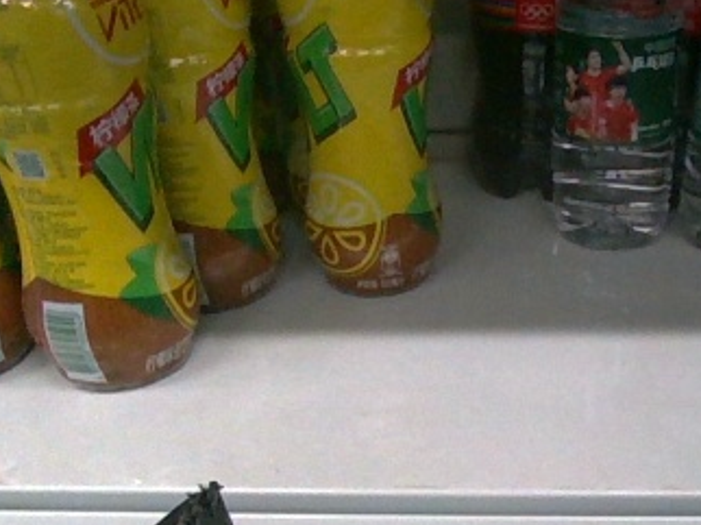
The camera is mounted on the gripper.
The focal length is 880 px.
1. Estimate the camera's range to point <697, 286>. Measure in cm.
42.3
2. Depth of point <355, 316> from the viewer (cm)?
42.4
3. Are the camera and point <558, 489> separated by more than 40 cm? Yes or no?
no
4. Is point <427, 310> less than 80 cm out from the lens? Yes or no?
yes
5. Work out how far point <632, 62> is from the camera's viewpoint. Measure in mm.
417
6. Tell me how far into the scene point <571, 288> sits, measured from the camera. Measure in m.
0.432
